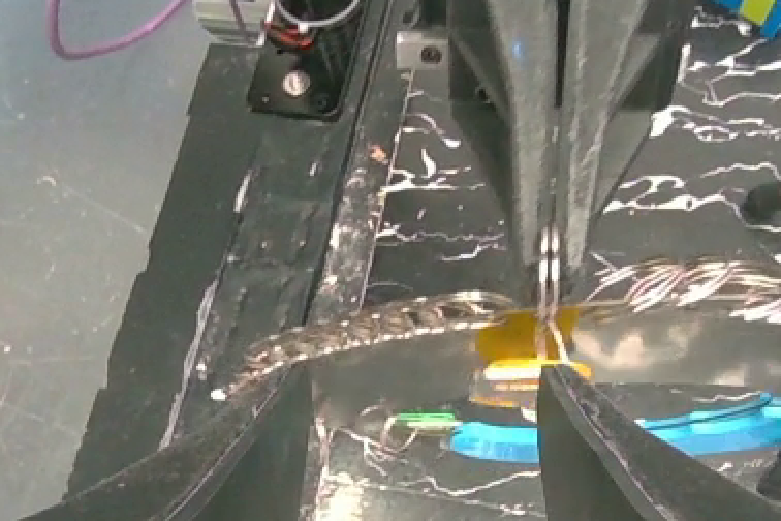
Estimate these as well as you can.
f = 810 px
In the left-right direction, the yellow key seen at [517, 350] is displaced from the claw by 2 cm to the right.
